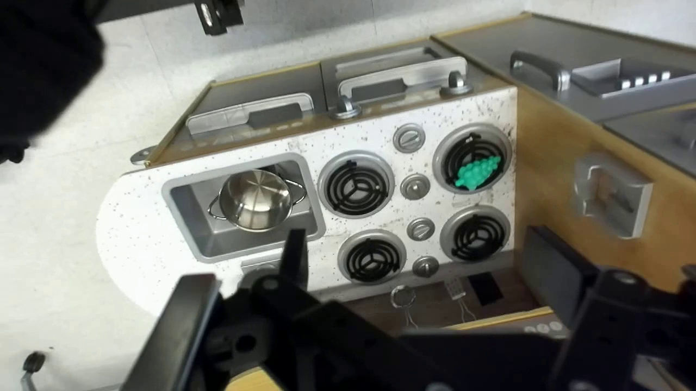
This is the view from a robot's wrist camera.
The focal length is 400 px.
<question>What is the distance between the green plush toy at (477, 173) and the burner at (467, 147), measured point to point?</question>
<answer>The segment joining the green plush toy at (477, 173) and the burner at (467, 147) has a length of 4.9 centimeters.</answer>
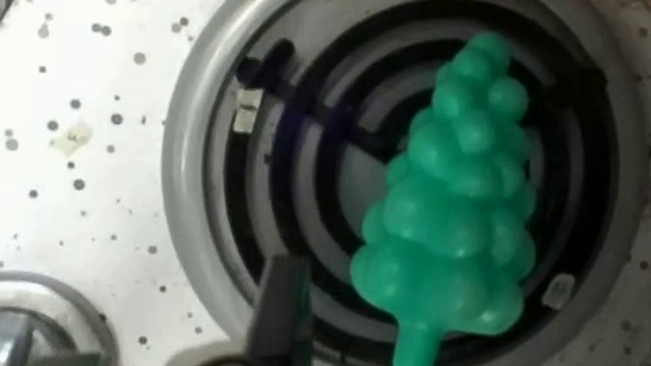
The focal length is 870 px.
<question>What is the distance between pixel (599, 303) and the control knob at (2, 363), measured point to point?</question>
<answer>The segment joining pixel (599, 303) and the control knob at (2, 363) has a length of 16.4 centimeters.</answer>
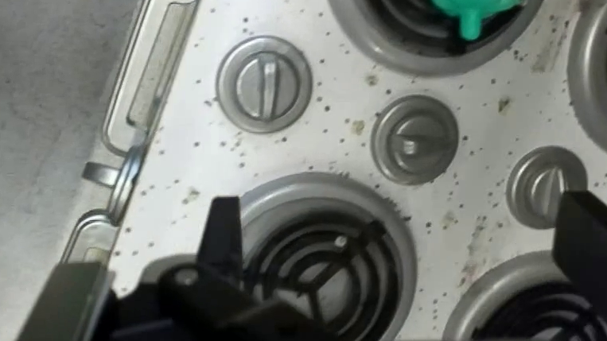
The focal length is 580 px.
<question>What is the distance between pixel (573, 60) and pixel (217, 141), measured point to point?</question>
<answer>The segment joining pixel (573, 60) and pixel (217, 141) has a length of 22.0 centimeters.</answer>
